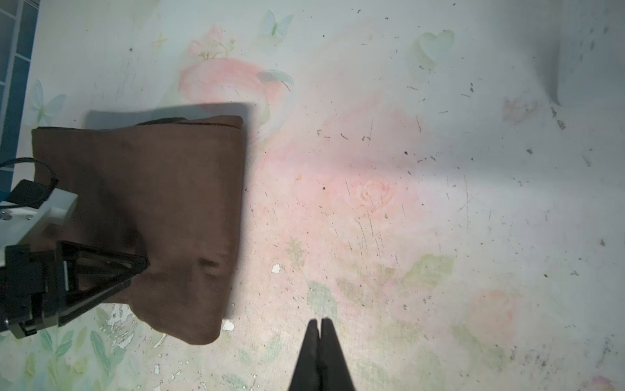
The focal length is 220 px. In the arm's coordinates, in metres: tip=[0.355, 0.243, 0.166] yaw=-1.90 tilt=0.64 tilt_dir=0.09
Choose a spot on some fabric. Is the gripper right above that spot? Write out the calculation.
Fabric: at (155, 178)
Going straight down, the gripper lands at: (353, 265)
Gap right in the picture ≈ -0.257 m
Gap up in the picture ≈ 0.101 m
Picture right, in the arm's axes = (cos(yaw), sin(yaw)) = (cos(-1.90), sin(-1.90)) = (-0.323, -0.946)
Picture up, in the arm's axes = (-sin(yaw), cos(yaw)) = (0.946, -0.323)
Move = gap right · picture right + gap up · picture up = -0.257 · (-0.323, -0.946) + 0.101 · (0.946, -0.323) = (0.179, 0.210) m
Goal = tip + move = (0.355, 0.243) + (0.179, 0.210) = (0.534, 0.453) m
Distance to move = √(0.179² + 0.210²) = 0.276 m
Lined up (within 0.02 m)? 0.276 ≥ 0.02, so no
